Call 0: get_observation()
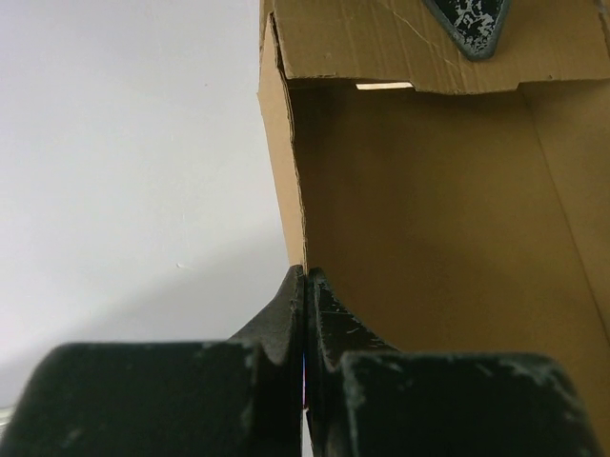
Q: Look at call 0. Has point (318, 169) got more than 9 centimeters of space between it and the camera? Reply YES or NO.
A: YES
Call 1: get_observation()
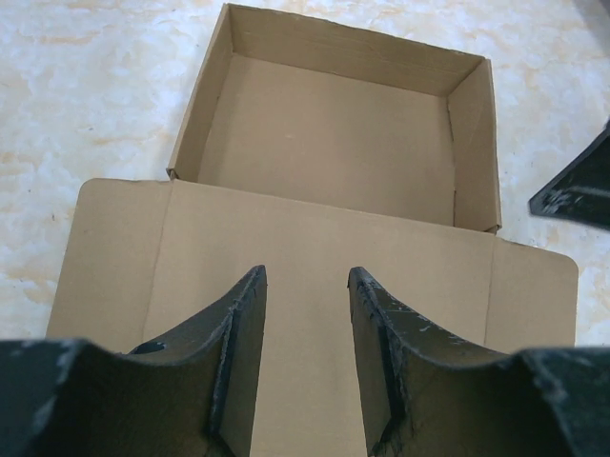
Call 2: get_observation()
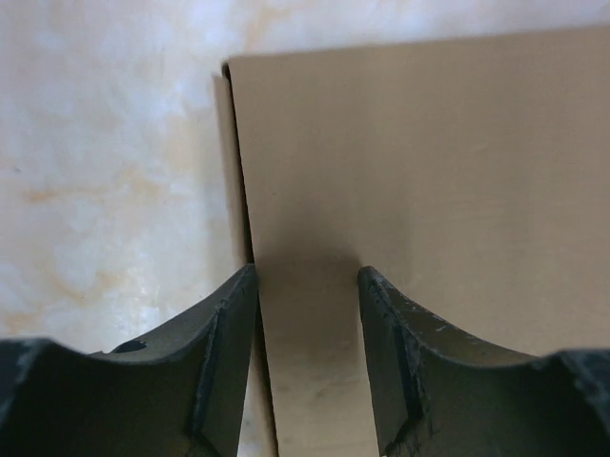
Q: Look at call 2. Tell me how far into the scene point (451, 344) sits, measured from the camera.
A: 7.7 centimeters
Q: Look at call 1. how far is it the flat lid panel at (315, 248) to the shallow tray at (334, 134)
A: 15.3 centimeters
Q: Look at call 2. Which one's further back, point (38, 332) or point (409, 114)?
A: Point (38, 332)
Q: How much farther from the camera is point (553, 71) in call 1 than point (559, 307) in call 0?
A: 23.9 centimeters
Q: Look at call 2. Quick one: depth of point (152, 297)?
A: 21.2 centimeters
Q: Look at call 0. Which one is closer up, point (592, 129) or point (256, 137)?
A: Point (592, 129)
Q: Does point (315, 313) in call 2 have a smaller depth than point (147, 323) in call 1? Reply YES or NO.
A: YES
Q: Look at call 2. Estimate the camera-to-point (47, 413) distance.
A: 3.7 centimeters
